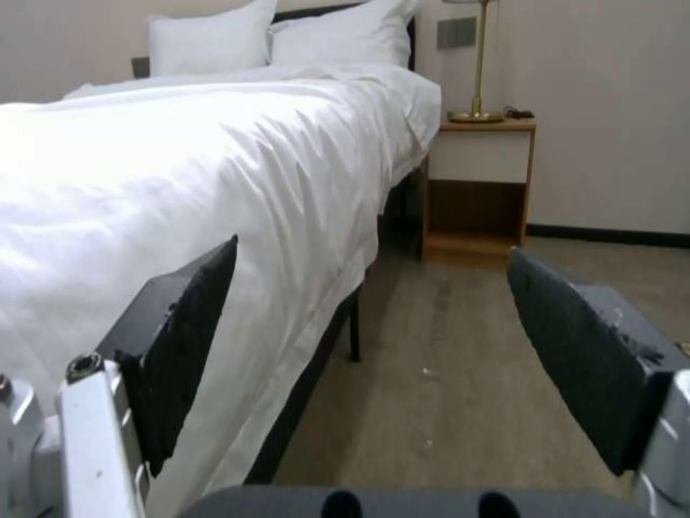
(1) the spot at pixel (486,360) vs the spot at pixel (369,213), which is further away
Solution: spot at pixel (486,360)
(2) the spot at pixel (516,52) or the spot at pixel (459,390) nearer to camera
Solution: spot at pixel (459,390)
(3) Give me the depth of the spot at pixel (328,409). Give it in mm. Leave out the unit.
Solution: 880
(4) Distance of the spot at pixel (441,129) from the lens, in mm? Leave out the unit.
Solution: 1387
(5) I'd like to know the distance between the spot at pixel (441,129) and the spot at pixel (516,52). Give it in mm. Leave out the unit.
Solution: 548
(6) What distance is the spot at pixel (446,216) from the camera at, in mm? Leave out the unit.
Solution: 1734
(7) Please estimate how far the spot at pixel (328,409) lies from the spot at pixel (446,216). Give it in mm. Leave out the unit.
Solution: 1105
